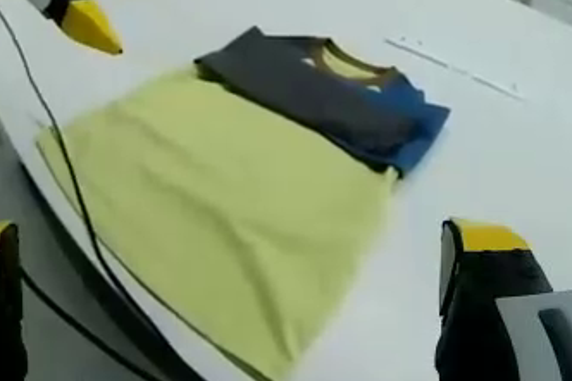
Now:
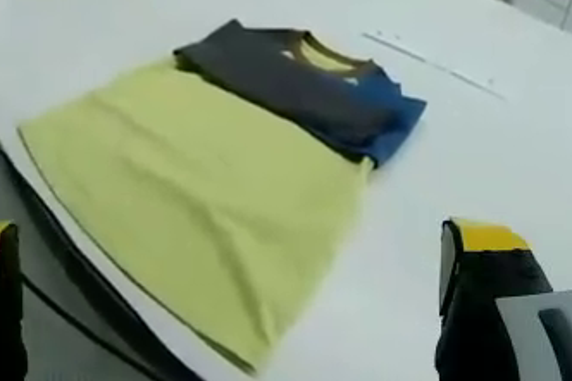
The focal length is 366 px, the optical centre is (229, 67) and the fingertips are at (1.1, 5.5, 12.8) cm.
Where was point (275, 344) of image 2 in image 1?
[298, 360]
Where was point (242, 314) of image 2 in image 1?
[264, 329]
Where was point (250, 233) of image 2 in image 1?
[273, 246]
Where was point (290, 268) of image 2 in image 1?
[313, 281]
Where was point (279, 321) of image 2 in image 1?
[303, 335]
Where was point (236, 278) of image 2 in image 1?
[259, 292]
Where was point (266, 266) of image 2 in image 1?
[288, 279]
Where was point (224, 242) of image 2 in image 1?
[247, 255]
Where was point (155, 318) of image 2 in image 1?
[176, 333]
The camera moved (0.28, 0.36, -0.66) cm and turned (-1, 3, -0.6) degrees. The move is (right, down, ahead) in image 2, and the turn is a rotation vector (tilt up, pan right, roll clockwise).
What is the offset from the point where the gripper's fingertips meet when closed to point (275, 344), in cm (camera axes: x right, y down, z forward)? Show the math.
Same point in image 1: (298, 360)
Lens distortion: too large to triangulate
Estimated depth ≈ 21.1 cm
Right of the camera ≈ 3.4 cm
Down from the camera ≈ 20.5 cm
From the fingertips = (right, down, depth) - fingertips = (3.4, 20.5, 21.1) - (1.1, 5.5, 12.8) = (2.3, 15.0, 8.3) cm
Between the fingers? no
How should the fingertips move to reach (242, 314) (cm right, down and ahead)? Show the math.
Same point in image 1: (264, 329)
Lens distortion: too large to triangulate
Estimated depth ≈ 23.2 cm
Right of the camera ≈ 1.0 cm
Down from the camera ≈ 18.8 cm
From the fingertips = (right, down, depth) - fingertips = (1.0, 18.8, 23.2) - (1.1, 5.5, 12.8) = (-0.1, 13.3, 10.4) cm
Between the fingers? no
